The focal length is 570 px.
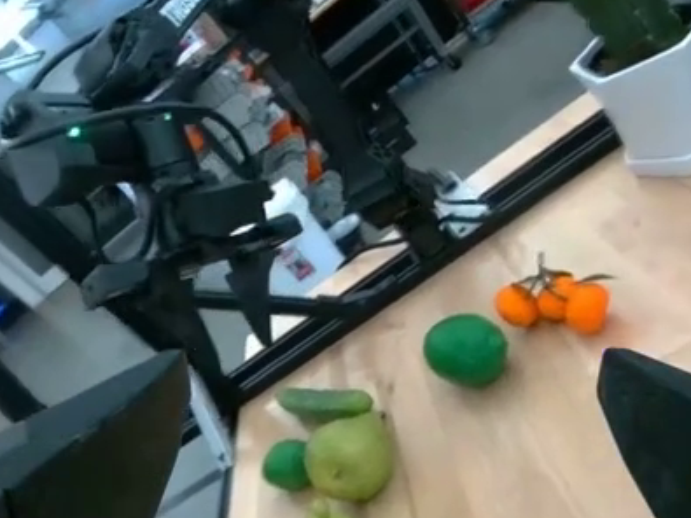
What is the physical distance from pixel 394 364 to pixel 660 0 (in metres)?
0.445

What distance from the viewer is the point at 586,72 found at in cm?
57.0

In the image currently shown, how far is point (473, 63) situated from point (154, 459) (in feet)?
14.113

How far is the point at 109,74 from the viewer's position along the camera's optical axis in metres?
0.419

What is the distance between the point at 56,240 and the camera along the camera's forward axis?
0.676 metres

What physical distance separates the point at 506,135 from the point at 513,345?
255.7 cm

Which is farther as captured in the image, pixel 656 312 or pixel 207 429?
pixel 207 429

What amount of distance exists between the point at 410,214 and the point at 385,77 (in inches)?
150.28

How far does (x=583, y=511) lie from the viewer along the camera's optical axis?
0.390m

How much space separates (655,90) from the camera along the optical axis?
52.3 centimetres

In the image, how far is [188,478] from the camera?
7.885 feet

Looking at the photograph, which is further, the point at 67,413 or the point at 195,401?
the point at 195,401

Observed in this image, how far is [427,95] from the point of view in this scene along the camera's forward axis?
13.842ft

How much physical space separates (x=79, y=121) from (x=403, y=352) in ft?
1.396

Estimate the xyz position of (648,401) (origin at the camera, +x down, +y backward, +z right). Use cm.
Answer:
(2.3, -9.2, 4.9)

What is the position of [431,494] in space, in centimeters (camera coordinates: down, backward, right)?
(20.3, -48.2, 7.4)

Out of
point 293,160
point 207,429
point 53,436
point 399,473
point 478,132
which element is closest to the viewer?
point 53,436

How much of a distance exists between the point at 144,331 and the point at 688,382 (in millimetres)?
723

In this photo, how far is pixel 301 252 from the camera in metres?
2.541

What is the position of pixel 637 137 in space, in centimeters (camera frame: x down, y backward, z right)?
(-12.3, -57.6, 29.5)

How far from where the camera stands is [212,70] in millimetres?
2676

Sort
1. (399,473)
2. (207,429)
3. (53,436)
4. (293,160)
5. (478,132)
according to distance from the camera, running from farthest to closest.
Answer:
(478,132), (293,160), (207,429), (399,473), (53,436)

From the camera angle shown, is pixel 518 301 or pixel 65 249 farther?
pixel 65 249
